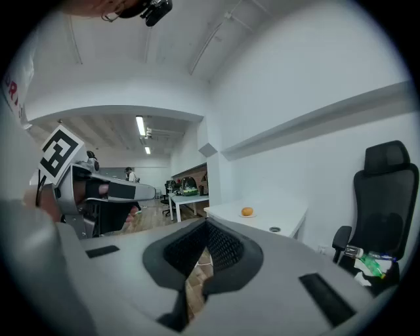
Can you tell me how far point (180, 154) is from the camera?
4.063 m

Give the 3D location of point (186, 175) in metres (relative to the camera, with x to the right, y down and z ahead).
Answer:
(-0.877, 0.269, 3.708)

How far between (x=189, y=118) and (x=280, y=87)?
144.2 centimetres

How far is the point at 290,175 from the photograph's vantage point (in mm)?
791

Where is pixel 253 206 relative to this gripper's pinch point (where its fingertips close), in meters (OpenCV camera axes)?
(0.455, 0.342, 0.806)

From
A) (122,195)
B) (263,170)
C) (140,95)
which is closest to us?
(122,195)

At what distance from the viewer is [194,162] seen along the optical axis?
2661 millimetres

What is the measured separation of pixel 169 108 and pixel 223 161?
1204mm

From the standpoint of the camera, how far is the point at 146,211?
3219 millimetres

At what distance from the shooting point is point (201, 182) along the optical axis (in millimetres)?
2041

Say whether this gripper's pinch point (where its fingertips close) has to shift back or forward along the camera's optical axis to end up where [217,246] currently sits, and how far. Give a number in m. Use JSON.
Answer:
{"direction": "back", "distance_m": 0.021}

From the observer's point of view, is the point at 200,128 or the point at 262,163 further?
the point at 200,128

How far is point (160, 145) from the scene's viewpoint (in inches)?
194.70

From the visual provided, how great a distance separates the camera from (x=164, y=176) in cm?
587.3

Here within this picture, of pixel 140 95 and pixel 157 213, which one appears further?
pixel 157 213

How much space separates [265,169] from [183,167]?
2.999 metres

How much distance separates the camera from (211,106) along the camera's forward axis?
66.66 inches

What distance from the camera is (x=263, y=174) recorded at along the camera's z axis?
1.054 m

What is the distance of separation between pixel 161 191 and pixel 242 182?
18.636ft

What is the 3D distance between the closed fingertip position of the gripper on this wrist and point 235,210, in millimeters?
896

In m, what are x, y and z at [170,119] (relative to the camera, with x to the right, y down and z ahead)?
(-1.333, -1.627, 3.034)

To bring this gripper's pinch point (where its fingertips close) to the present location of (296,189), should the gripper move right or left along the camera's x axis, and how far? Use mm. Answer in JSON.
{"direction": "right", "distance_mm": 808}

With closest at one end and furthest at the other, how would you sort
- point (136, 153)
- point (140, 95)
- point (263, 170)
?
point (263, 170) → point (140, 95) → point (136, 153)

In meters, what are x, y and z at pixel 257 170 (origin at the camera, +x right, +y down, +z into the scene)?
(0.575, 0.030, 1.125)

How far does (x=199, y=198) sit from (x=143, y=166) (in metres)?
5.349

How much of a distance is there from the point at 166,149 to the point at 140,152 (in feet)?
5.830

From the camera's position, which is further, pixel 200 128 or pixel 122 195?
pixel 200 128
